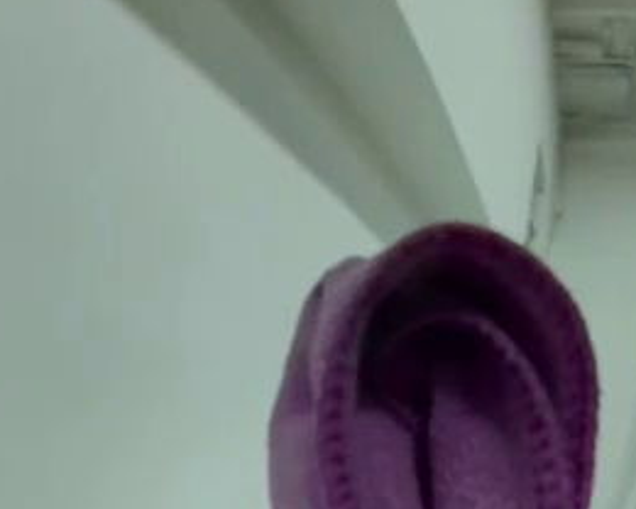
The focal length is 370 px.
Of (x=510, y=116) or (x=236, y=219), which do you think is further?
(x=510, y=116)

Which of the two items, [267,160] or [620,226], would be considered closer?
[267,160]

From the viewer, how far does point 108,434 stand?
13.40 inches

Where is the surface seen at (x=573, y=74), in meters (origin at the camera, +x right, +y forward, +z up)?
(1.301, 1.751, 1.104)

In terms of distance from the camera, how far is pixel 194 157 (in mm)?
433

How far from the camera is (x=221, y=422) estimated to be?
1.469 ft

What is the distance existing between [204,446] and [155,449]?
0.067 metres

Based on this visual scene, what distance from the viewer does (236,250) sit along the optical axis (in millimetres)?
479

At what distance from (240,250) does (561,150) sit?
2.363m

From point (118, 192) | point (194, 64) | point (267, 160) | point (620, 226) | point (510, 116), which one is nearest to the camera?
point (118, 192)

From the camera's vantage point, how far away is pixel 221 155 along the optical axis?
0.460m

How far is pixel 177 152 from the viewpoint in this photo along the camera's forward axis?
0.416 metres

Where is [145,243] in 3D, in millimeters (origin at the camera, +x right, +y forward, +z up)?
(-173, 388, 16)

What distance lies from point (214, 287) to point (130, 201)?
0.133 metres

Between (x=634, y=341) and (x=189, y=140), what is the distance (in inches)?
83.11

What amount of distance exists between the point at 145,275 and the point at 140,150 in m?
0.122

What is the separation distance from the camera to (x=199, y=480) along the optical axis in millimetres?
415

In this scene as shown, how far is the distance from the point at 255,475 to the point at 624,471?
1.900 metres

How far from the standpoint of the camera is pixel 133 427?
0.361m

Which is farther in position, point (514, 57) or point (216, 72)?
point (514, 57)

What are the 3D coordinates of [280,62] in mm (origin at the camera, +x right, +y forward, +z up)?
(-59, 518, 258)

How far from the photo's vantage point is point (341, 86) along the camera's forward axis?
23.49 inches

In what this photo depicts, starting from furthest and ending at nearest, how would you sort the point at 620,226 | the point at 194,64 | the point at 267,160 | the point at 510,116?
the point at 620,226
the point at 510,116
the point at 267,160
the point at 194,64
